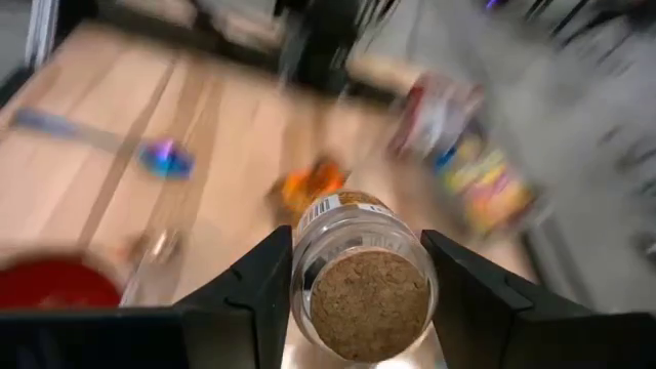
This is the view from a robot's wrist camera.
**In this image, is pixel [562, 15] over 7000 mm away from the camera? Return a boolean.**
false

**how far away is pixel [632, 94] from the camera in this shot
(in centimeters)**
396.2 cm

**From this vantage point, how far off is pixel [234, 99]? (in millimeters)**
519 mm

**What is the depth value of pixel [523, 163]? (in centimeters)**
243.2 cm

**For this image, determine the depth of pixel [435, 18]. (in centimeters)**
348.3 cm

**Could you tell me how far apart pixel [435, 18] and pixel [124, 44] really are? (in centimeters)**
364.2 cm

